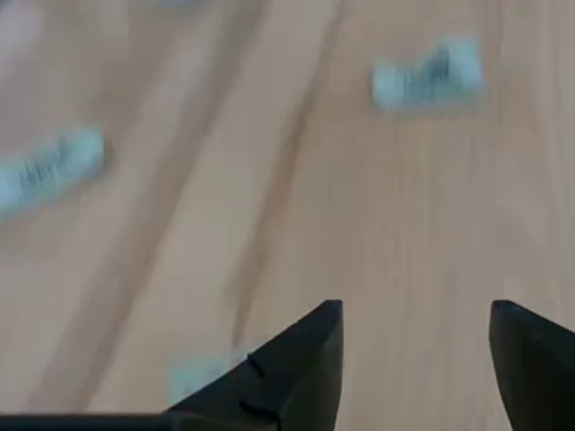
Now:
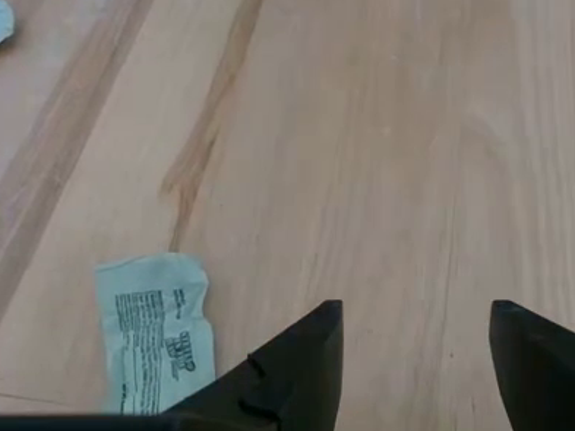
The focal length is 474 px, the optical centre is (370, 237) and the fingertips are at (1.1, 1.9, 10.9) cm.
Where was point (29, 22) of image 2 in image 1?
[117, 151]
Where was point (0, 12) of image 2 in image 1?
[94, 144]
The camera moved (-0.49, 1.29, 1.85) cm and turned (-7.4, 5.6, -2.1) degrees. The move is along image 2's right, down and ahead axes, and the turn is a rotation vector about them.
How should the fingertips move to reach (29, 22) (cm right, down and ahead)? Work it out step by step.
Same point in image 1: (117, 151)
Lens distortion: small
With the camera's turn undone = (117, 151) rotated by (7.4, -5.6, 2.1) degrees = (48, 67)
Parallax in y = 67 - 22 = 45 px
Pixels from centre = 67 - 237 = -170 px
Depth = (focal length · move down - pixels from centre · move ahead) / parallax = (474 · 1.29 - (-170) · 1.85) / 45 = (611.46 - (-314.5)) / 45 = 925.96 / 45 = 20.6 cm
Right of the camera ≈ -15.0 cm
Down from the camera ≈ -9.5 cm
Offset = (right, down, depth) - fingertips = (-15.0, -9.5, 20.6) - (1.1, 1.9, 10.9) = (-16.1, -11.4, 9.7) cm
If I closed now, would that point be between the fingertips? no
